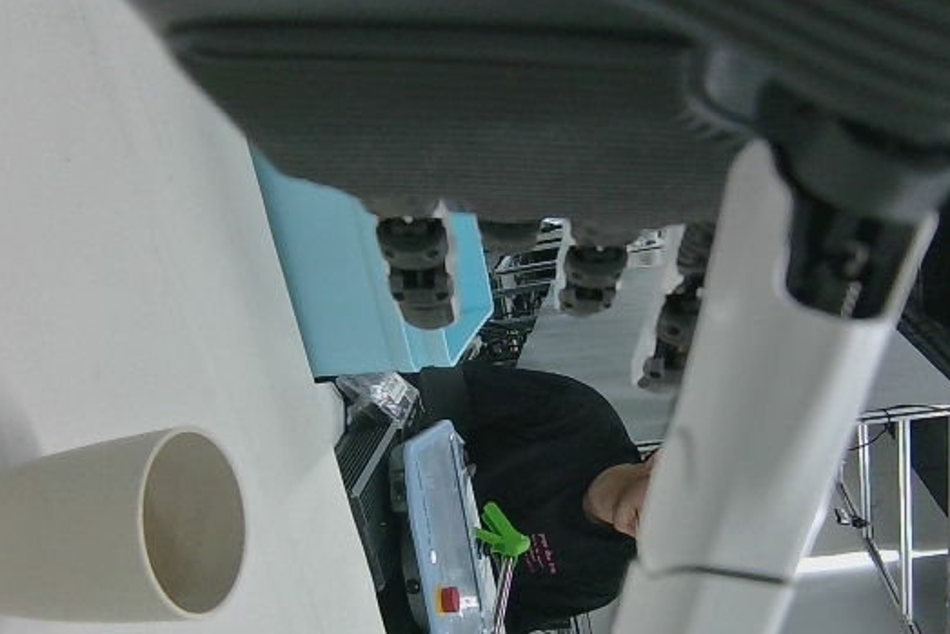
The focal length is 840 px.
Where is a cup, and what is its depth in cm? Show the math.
Pixel: (120, 531)
Edges: (83, 448), (91, 620)
Apparent size = sqrt((91 - 83)**2 + (620 - 448)**2) = 172 px
Actual size ~ 6.7 cm
Depth = focal length * actual size / apparent size = 840 * 6.7 / 172 = 32.7 cm
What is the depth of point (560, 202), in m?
0.091
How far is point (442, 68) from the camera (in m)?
0.075
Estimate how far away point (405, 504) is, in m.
0.889
